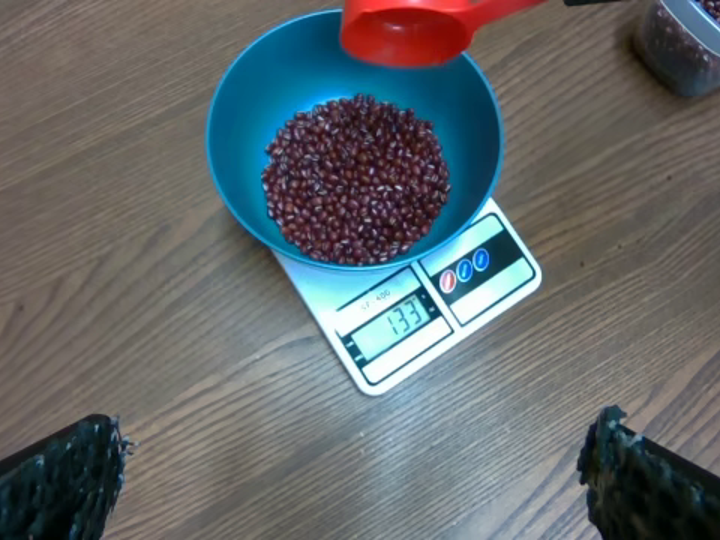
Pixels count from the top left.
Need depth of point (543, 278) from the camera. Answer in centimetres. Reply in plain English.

The distance between the lens and point (543, 278) is 35.8 cm.

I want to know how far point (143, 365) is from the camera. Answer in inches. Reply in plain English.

The z-distance from the camera to point (143, 365) is 13.2 in.

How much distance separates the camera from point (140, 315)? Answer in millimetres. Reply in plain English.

Seen from the camera, point (140, 315) lies at a depth of 346 mm.

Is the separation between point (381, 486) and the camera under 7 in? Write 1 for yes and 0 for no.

0

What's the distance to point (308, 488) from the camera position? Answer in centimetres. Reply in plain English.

Measured from the camera, point (308, 488) is 31.5 cm away.

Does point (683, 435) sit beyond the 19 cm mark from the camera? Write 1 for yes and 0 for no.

1

